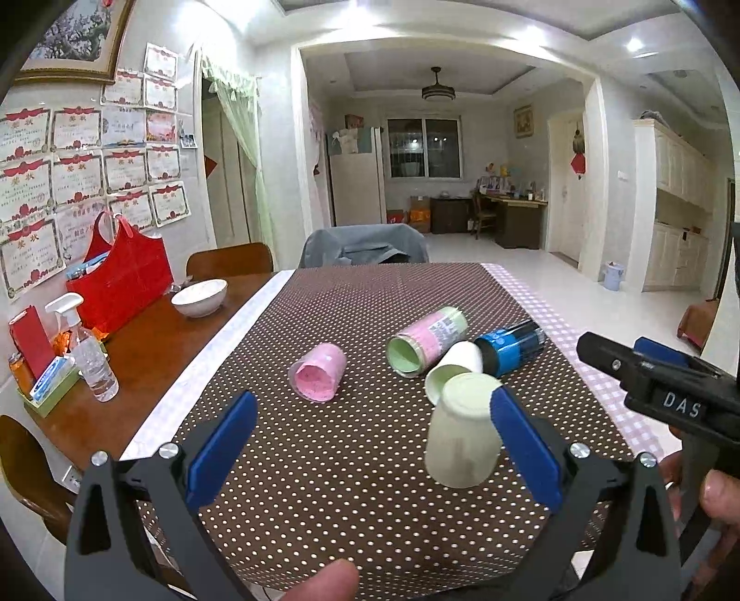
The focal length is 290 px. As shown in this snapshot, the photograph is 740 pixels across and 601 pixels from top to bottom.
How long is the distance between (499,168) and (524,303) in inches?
193.95

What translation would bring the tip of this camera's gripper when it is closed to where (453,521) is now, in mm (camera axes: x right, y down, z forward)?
(77, 161, 73)

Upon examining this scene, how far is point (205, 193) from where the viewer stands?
4.548 ft

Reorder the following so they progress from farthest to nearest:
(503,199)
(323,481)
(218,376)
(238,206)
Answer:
(503,199) → (238,206) → (218,376) → (323,481)

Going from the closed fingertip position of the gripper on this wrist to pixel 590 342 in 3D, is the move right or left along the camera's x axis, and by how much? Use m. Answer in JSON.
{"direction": "right", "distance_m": 0.129}

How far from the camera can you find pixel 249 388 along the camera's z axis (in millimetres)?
401

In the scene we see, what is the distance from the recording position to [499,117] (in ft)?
12.642

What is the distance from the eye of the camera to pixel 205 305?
629 mm

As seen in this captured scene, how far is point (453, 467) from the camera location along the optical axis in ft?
0.749

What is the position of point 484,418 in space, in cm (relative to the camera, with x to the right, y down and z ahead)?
(9.0, 8.6, 20.4)

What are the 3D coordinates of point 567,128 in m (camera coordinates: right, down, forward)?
(2.592, -2.419, 2.507)

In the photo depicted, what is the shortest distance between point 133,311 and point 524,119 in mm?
5077

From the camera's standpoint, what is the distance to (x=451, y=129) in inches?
162.57

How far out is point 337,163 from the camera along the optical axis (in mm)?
3508

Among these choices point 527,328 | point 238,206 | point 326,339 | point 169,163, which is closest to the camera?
point 527,328

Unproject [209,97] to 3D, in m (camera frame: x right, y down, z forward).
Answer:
(-1.246, -1.641, 1.458)

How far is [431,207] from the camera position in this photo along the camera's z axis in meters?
4.513

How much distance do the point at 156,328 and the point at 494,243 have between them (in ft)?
13.902

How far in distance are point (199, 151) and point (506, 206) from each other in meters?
3.580

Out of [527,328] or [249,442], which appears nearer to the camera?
[249,442]

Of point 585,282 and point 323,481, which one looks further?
point 585,282

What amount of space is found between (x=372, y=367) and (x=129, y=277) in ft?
2.755

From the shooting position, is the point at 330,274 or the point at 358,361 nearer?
the point at 358,361

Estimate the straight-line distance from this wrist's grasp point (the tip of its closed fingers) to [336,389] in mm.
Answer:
252

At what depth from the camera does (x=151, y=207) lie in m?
0.947

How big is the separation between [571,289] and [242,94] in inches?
135.26

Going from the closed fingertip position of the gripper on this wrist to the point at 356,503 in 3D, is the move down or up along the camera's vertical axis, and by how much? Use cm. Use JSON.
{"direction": "down", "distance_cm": 15.2}
